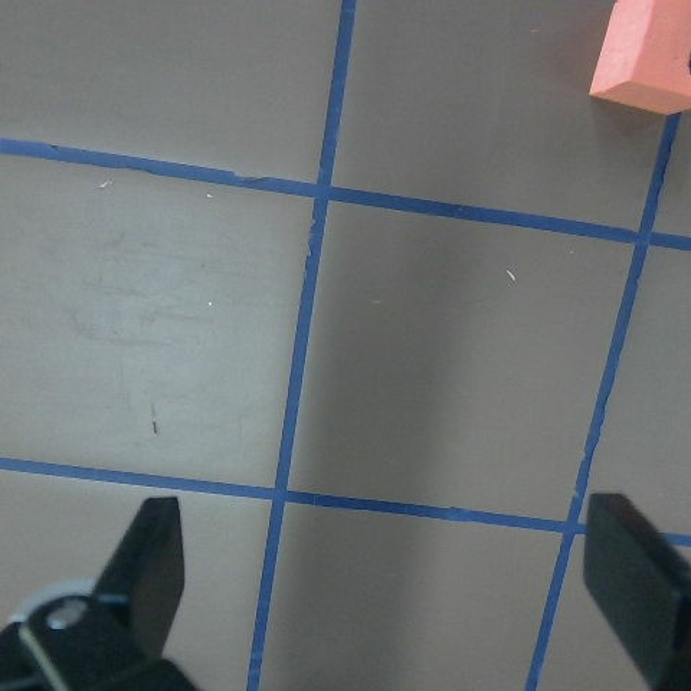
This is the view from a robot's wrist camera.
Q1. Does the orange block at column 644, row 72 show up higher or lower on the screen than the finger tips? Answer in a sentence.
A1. The orange block at column 644, row 72 is higher in the picture.

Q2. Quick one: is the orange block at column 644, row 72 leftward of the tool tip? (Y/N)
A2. N

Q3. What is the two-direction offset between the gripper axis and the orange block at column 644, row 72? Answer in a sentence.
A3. Aligning the claw with the orange block at column 644, row 72 in the gripper's own frame takes 17.3cm to the right and 14.9cm up.

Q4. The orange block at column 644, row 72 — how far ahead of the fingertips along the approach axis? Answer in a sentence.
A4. The gripper's remaining advance to be level with the orange block at column 644, row 72 is 29.7cm.

